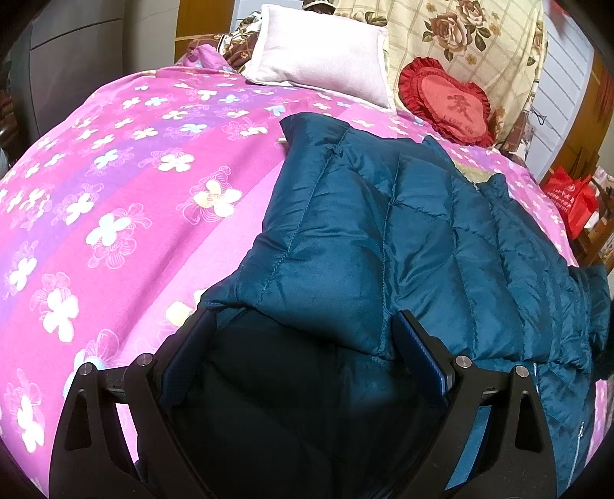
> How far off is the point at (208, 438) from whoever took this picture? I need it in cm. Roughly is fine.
Roughly 7 centimetres.
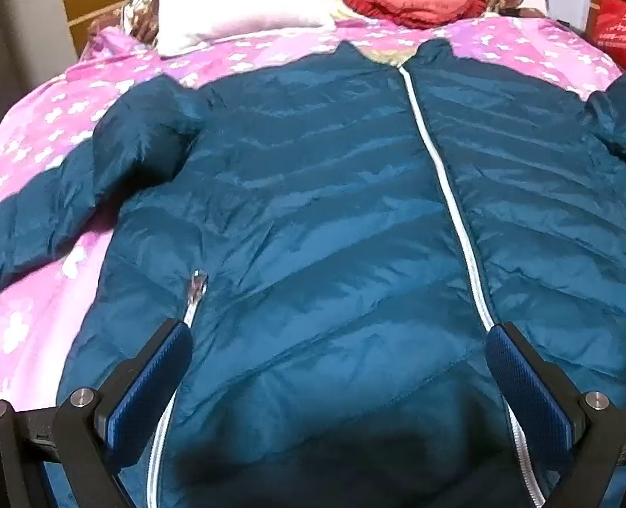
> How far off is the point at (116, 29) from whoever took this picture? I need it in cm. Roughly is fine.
Roughly 69 centimetres.
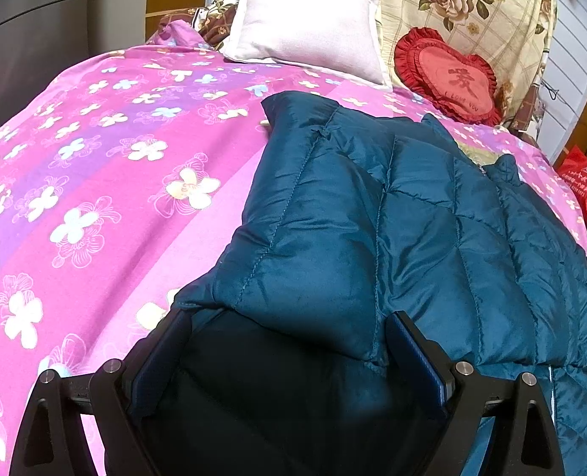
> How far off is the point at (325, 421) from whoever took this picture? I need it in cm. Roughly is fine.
Roughly 9 centimetres.
